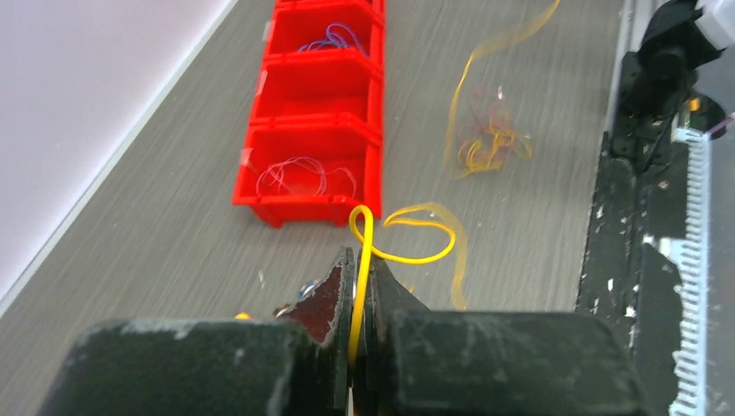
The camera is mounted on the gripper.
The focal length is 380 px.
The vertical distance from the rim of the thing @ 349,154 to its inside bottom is 0.076 meters.
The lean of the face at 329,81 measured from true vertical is 1 deg.
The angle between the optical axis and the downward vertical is 27 deg.
